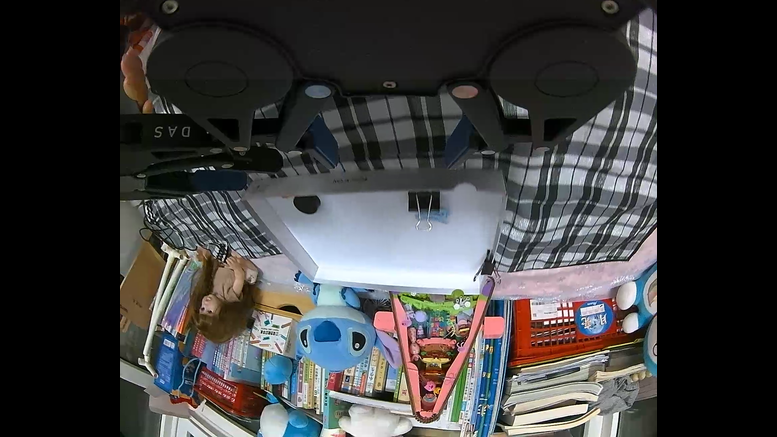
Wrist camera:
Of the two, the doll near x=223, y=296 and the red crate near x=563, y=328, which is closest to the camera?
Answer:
The red crate
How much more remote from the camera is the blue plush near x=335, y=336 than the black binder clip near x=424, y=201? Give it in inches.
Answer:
4.8 in
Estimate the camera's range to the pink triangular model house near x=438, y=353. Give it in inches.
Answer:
14.0 in
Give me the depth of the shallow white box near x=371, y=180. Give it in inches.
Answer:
9.3 in
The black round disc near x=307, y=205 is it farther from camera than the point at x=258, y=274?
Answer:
Nope
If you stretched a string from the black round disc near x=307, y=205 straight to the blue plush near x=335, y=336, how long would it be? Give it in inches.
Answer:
8.9 in
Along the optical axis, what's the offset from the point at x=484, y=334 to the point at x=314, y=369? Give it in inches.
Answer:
5.4 in
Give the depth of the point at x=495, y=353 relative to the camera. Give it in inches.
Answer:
15.9 in
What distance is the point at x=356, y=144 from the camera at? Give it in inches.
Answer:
8.9 in
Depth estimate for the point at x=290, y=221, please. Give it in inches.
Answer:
13.9 in
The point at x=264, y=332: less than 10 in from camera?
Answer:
Nope
